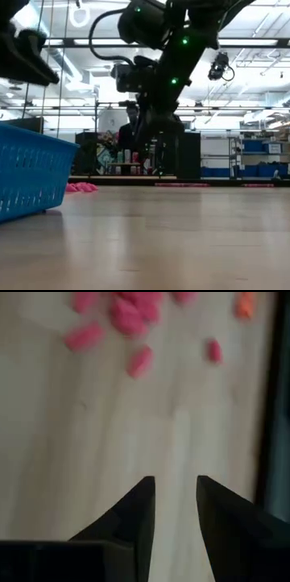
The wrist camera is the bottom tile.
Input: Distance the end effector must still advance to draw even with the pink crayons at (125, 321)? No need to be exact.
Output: Approximately 5 in.
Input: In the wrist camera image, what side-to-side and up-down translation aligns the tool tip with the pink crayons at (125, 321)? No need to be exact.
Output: Just 1 in to the left and 3 in up.
